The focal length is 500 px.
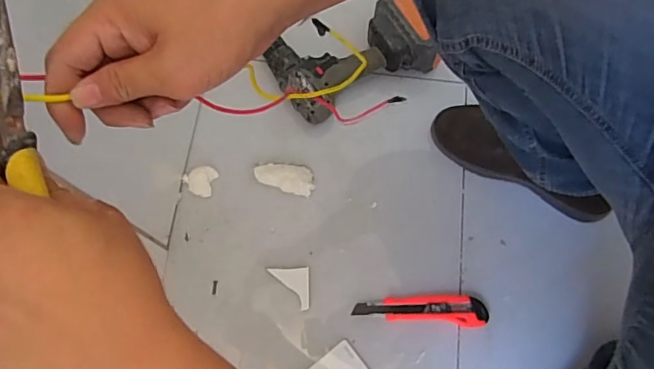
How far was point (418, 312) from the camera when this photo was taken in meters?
0.673

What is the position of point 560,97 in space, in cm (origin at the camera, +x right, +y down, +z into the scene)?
(20.1, -7.4, 42.8)

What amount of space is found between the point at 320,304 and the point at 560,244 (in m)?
0.352

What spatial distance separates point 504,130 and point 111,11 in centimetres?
46.3

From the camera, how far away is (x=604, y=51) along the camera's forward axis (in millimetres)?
395

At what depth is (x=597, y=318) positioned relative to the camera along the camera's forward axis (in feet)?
2.225

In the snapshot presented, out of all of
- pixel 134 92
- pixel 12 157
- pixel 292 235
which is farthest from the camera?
pixel 292 235

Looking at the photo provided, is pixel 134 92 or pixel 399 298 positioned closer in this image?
pixel 134 92

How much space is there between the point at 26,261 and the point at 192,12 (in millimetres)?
149

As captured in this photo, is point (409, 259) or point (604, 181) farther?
point (409, 259)

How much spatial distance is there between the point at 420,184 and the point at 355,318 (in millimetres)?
220

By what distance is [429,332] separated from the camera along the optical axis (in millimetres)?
679

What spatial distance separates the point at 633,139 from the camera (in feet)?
1.449

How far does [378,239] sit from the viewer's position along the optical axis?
28.34 inches

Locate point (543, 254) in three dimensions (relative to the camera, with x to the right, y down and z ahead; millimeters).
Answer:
(308, 100, 709)

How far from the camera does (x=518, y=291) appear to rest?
695 millimetres

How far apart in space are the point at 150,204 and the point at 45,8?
0.284 metres

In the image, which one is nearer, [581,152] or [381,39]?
[581,152]

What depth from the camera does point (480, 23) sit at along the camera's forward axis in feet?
1.309

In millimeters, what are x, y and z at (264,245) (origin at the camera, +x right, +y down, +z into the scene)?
(-89, 87, 709)

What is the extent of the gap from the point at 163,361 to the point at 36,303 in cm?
6.5

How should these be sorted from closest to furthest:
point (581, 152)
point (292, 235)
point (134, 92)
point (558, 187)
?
point (134, 92) → point (581, 152) → point (558, 187) → point (292, 235)

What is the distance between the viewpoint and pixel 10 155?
24.8 cm
